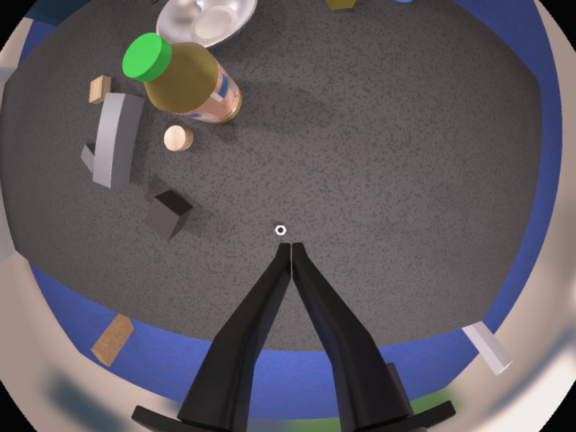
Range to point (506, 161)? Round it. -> 24 centimeters.
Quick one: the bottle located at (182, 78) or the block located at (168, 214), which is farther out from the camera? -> The block.
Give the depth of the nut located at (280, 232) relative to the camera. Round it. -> 27 centimeters.
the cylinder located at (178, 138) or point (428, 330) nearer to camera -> The cylinder located at (178, 138).
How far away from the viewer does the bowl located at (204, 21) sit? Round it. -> 17 centimeters.
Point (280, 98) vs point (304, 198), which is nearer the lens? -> Point (280, 98).
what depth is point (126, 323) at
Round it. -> 152 centimeters.
